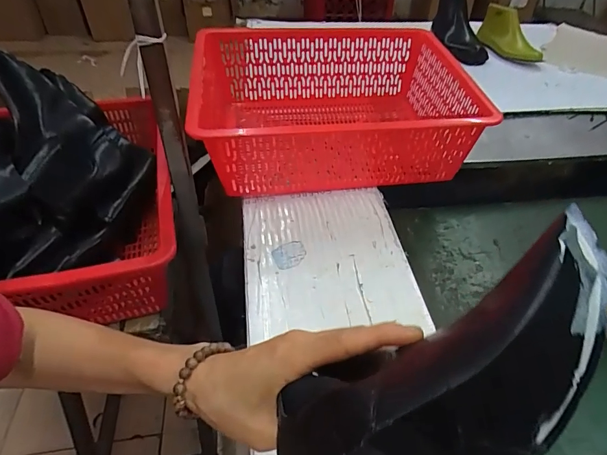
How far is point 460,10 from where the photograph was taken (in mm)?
1096

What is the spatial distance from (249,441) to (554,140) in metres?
0.877

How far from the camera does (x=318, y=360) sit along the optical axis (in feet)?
0.854

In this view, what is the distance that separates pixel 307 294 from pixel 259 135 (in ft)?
0.740

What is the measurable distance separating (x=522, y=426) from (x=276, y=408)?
0.510 ft

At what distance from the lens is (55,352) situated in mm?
336

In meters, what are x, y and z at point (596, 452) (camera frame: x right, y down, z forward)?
(0.323, 0.248, 0.417)

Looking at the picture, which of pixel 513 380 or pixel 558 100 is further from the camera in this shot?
pixel 558 100

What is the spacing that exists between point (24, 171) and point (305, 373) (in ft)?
1.877

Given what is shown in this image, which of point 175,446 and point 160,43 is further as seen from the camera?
point 175,446

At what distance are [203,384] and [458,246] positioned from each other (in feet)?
1.635

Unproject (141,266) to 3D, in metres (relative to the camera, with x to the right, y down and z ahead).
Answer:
(-0.195, 0.048, 0.508)

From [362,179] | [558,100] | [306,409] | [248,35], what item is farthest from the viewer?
[558,100]

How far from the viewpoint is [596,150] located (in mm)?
813

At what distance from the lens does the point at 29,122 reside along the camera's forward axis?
2.164 feet

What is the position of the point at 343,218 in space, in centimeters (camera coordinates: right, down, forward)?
(6.6, -1.5, 64.4)

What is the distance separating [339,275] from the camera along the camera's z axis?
0.563m

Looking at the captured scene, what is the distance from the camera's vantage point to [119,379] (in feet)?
1.075

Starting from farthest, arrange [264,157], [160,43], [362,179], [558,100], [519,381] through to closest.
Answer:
[558,100], [362,179], [264,157], [160,43], [519,381]

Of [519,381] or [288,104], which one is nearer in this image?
[519,381]

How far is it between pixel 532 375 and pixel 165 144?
1.872 feet

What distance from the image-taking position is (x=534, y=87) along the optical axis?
1.081 metres

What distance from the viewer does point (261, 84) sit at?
0.865m
